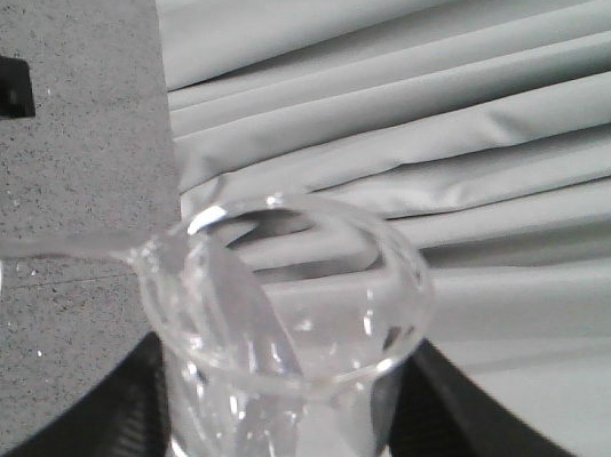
**Question:** Give me the direct distance from the point at [139, 173] to the point at [449, 399]. Give it in cm. Roughly is fine. Spell it out.
**Answer:** Fifty-one centimetres

**Question:** How far away from the viewer does the point at [80, 64] sit? Give it in cm. Roughly is fine. Spell it out.
**Answer:** Forty-nine centimetres

**Question:** What is the Euclidean distance between the point at [166, 165] and the point at [343, 64]? Give it in cm. Roughly is fine. Spell it out.
**Answer:** Twenty-two centimetres

